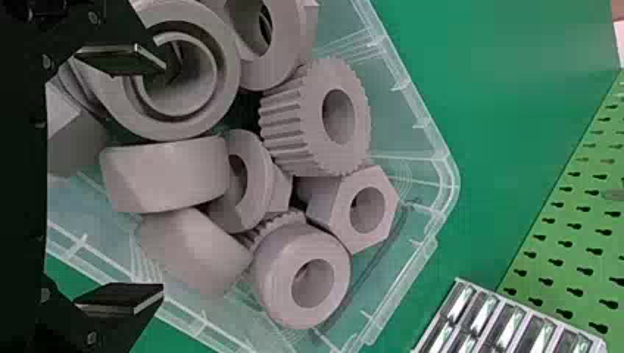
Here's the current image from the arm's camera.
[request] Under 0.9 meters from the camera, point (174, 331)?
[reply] yes
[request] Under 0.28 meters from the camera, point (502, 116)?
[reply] no
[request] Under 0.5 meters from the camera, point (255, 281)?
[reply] yes
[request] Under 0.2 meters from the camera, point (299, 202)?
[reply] no
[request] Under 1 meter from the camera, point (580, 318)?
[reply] yes
